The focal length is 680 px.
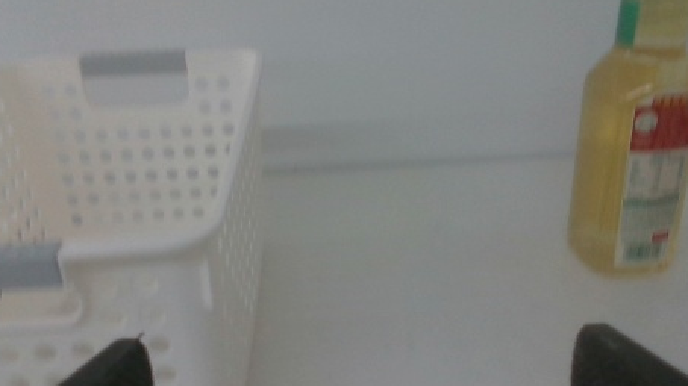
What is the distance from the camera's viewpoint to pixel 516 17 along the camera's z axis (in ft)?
1.931

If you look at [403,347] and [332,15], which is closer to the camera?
[403,347]

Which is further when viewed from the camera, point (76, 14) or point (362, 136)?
point (362, 136)

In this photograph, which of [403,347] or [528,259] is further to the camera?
[528,259]

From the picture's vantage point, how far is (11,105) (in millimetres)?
464

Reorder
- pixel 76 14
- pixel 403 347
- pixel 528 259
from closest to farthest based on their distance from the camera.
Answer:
1. pixel 403 347
2. pixel 528 259
3. pixel 76 14

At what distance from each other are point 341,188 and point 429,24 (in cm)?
16.0

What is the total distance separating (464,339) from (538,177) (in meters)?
0.245

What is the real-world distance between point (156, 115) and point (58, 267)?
26.3cm

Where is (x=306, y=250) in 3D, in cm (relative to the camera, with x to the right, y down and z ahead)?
(-2.8, 4.4, 51.8)

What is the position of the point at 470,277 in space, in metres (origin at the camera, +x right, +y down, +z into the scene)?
(0.088, 0.059, 0.475)

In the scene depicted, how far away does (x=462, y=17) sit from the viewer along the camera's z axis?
58.8cm

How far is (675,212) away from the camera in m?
0.436

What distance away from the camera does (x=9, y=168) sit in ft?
1.504

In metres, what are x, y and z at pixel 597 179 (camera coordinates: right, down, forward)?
(0.160, -0.009, 0.433)

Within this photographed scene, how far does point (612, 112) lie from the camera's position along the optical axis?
41.1 centimetres

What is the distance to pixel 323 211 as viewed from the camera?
576 mm

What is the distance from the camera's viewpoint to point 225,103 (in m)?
0.483

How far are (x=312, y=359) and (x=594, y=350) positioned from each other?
0.312m

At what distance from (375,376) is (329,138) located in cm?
29.5

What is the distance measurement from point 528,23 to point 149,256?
450mm

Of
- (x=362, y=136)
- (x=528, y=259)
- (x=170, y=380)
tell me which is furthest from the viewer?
(x=362, y=136)

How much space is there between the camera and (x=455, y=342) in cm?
41.3
